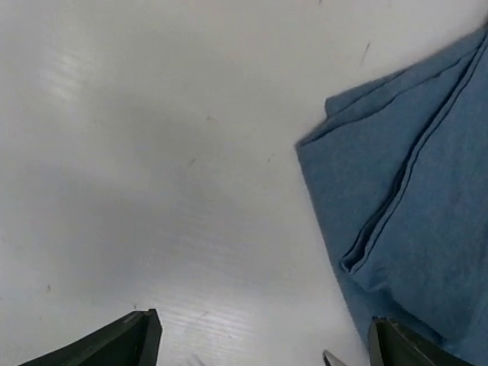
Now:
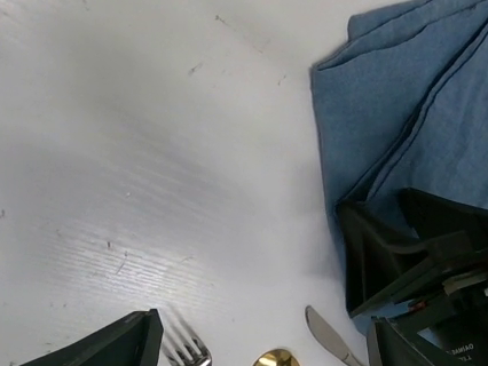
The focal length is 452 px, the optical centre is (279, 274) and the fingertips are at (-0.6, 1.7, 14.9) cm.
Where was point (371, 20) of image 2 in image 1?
[344, 99]
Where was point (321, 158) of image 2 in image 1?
[318, 219]
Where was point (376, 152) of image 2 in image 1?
[370, 208]
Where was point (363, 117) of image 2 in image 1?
[350, 178]
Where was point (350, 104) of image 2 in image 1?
[335, 170]
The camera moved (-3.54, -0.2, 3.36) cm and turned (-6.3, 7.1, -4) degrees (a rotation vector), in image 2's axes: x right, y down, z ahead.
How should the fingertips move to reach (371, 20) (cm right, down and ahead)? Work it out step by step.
Match in image 1: (344, 99)
Lens distortion: small
Without the rotation = (344, 99) rotated by (6.3, -7.1, 4) degrees = (304, 45)
Shift in x = 304 − 371 = -67 px
Pixels from centre = 304 − 279 = 25 px
Depth = (focal length × move right − pixels from centre × move ahead) ÷ shift = (452 × (-3.54) − 25 × 3.36) ÷ (-67) = (-1600.08 − 84) ÷ (-67) = -1684.08 ÷ (-67) = 25.1 cm
Right of the camera ≈ 5.2 cm
Down from the camera ≈ -14.3 cm
From the fingertips = (right, down, depth) − fingertips = (5.2, -14.3, 25.1) − (-0.6, 1.7, 14.9) = (5.8, -16.0, 10.2) cm
Between the fingers? no
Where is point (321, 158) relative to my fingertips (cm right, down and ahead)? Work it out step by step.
Match in image 1: (318, 219)
Lens distortion: small
Without the rotation = (318, 219) rotated by (6.3, -7.1, 4) degrees = (268, 169)
Shift in x = 268 − 321 = -53 px
Pixels from centre = 268 − 279 = -11 px
Depth = (focal length × move right − pixels from centre × move ahead) ÷ shift = (452 × (-3.54) − (-11) × 3.36) ÷ (-53) = (-1600.08 − (-36.96)) ÷ (-53) = -1563.12 ÷ (-53) = 29.5 cm
Right of the camera = (x − centre x) × depth ÷ focal length = (321 − 279) × 29.5 ÷ 452 = 2.7 cm
Down from the camera = (y − centre y) × depth ÷ focal length = (158 − 274) × 29.5 ÷ 452 = -7.6 cm
From the fingertips = (right, down, depth) − fingertips = (2.7, -7.6, 29.5) − (-0.6, 1.7, 14.9) = (3.3, -9.3, 14.6) cm
Between the fingers? no
